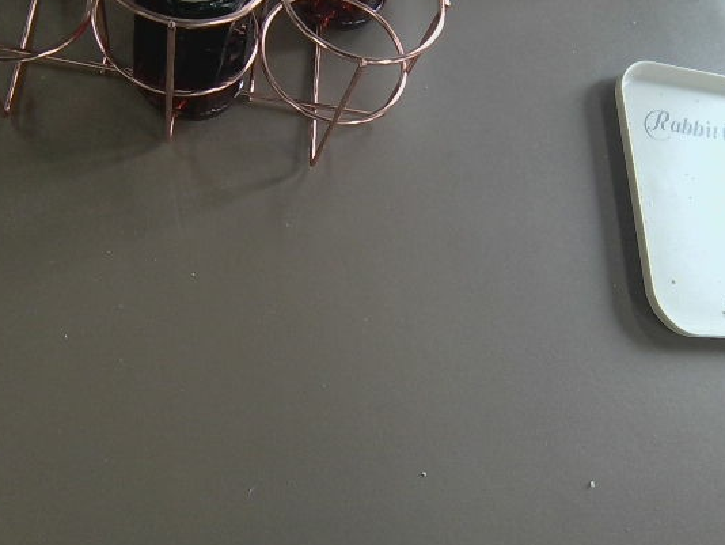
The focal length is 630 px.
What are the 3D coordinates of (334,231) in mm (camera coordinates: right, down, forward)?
(-17, -26, 395)

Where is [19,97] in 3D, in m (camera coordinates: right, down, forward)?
(-0.198, -0.101, 0.359)

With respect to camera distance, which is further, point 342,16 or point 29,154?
point 342,16

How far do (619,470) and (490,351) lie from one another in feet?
0.37

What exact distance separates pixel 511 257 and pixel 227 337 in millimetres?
196

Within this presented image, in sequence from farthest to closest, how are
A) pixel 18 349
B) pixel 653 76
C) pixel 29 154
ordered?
pixel 653 76, pixel 29 154, pixel 18 349

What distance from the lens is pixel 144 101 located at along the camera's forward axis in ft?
1.25

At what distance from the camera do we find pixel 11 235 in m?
0.34

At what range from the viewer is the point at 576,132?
0.48m

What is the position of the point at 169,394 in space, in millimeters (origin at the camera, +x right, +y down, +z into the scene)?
(-104, 66, 340)

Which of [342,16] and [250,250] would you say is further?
[342,16]

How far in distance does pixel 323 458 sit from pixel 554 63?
0.34m

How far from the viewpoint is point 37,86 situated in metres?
0.36

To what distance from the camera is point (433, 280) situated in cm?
40.6

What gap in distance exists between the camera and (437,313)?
1.314 ft

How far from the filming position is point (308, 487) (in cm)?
34.8

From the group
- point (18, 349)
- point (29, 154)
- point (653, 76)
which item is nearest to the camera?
point (18, 349)

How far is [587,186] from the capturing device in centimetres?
46.4

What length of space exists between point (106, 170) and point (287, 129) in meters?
0.11

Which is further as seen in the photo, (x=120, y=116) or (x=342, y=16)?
(x=342, y=16)

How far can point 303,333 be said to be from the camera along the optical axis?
0.37 m

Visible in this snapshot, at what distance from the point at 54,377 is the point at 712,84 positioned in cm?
53.4

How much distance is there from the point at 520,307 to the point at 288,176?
0.573 feet
